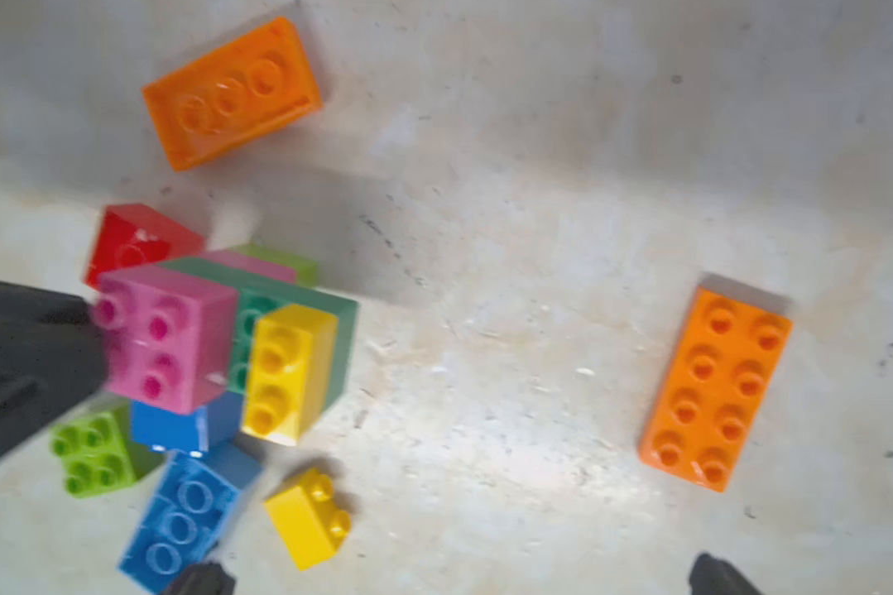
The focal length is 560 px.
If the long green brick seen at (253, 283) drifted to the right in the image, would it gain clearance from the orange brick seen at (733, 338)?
no
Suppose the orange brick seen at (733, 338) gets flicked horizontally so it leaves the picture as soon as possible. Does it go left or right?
right
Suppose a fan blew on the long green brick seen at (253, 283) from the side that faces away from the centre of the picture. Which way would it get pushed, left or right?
right
